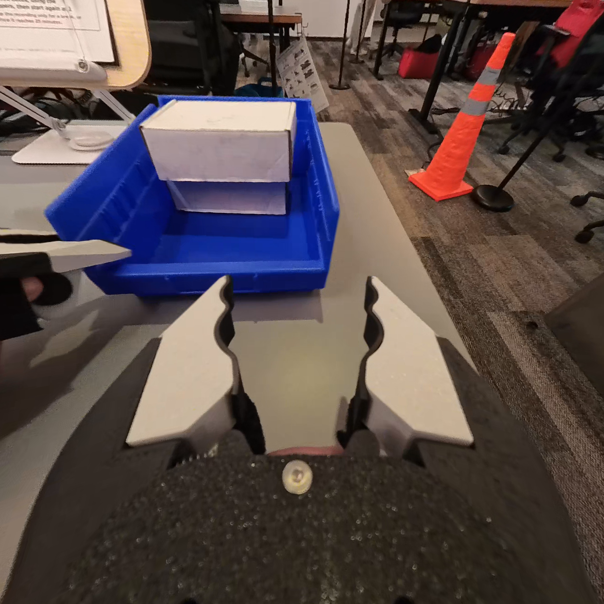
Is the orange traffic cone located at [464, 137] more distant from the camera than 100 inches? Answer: no
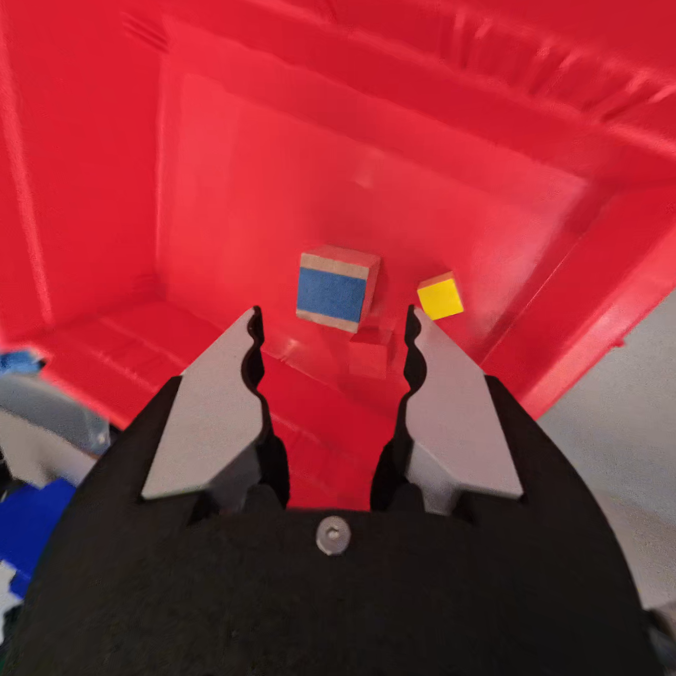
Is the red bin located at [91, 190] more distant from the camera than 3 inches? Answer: yes
